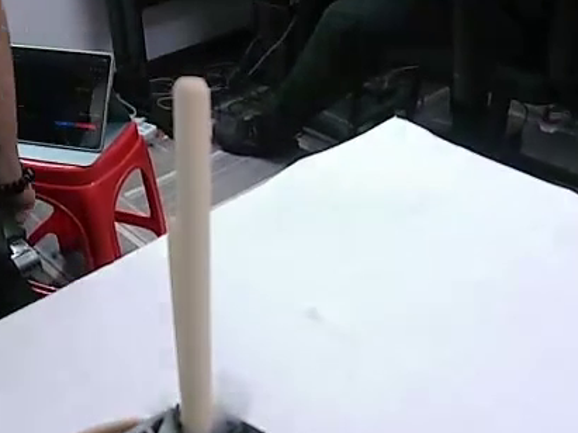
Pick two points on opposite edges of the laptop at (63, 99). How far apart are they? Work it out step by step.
Actual span ≈ 19.3 cm
Edges: (63, 49), (63, 149)
Span in pixels = 149 − 49 = 100 px
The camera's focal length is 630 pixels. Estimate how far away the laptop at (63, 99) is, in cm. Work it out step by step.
Depth = focal length × actual span ÷ span in pixels = 630 × 19.3 ÷ 100 = 121.6 cm
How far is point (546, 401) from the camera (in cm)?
41.6
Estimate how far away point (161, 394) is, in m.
0.43
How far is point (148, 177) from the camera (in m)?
1.47
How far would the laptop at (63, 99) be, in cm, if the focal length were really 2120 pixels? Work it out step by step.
Depth = focal length × actual span ÷ span in pixels = 2120 × 19.3 ÷ 100 = 409.2 cm
